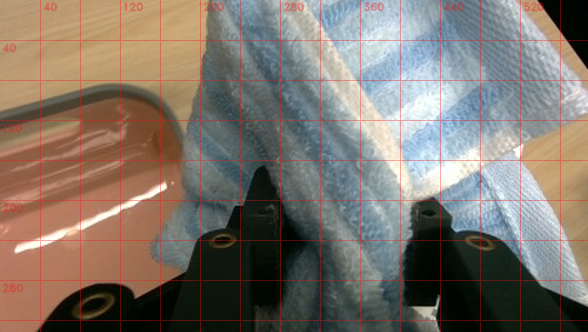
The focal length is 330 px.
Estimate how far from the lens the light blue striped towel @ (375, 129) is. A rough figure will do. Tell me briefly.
8 centimetres, roughly.
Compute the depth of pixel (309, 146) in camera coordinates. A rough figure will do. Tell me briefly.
8 centimetres from the camera.
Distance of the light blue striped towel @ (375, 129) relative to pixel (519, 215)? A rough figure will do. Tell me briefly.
Around 10 centimetres.
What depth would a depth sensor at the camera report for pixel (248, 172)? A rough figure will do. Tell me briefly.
Pixel (248, 172) sits about 11 centimetres away.
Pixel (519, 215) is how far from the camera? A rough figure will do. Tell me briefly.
13 centimetres from the camera.
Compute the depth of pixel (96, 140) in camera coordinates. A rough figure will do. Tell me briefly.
The camera is 24 centimetres from pixel (96, 140).
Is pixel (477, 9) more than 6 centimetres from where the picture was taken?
Yes
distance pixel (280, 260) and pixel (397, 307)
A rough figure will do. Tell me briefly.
Around 3 centimetres, point to point.
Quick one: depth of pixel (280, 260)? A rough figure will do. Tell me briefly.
Maybe 8 centimetres.
